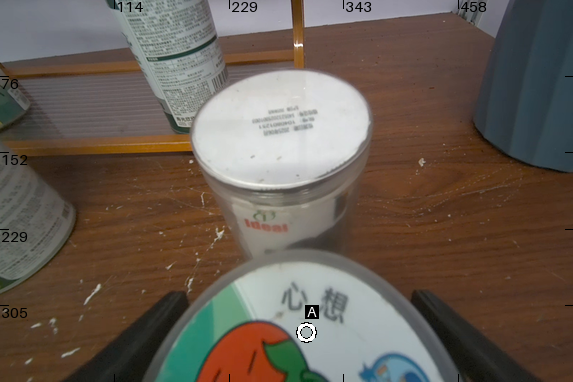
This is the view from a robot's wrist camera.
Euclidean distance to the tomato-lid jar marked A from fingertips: 3cm
